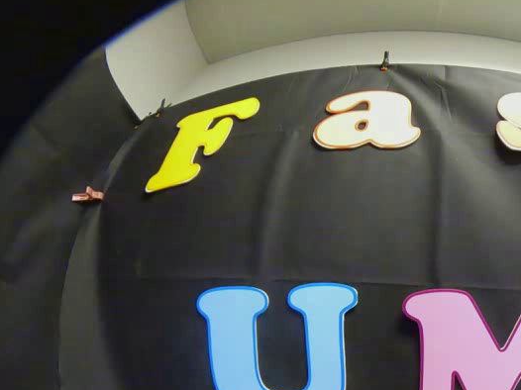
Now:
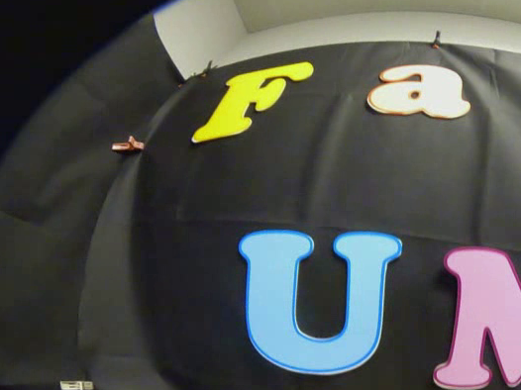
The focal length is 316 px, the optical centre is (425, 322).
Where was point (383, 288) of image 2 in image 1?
[343, 340]
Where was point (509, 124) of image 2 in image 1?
[463, 147]
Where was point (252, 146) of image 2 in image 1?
[202, 193]
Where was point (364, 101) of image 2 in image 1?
[311, 137]
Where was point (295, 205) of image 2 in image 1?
[247, 258]
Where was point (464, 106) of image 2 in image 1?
[413, 132]
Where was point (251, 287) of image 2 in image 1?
[213, 345]
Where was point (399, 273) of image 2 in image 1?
[359, 322]
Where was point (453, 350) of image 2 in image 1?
out of view
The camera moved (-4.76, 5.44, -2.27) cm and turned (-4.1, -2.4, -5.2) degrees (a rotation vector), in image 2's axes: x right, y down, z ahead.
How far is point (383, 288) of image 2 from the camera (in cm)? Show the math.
Same point in image 1: (343, 340)
Lens distortion: too large to triangulate
Depth by eye: about 60.4 cm
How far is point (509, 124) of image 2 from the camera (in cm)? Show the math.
Same point in image 1: (463, 147)
Lens distortion: too large to triangulate
Depth by eye: about 56.3 cm
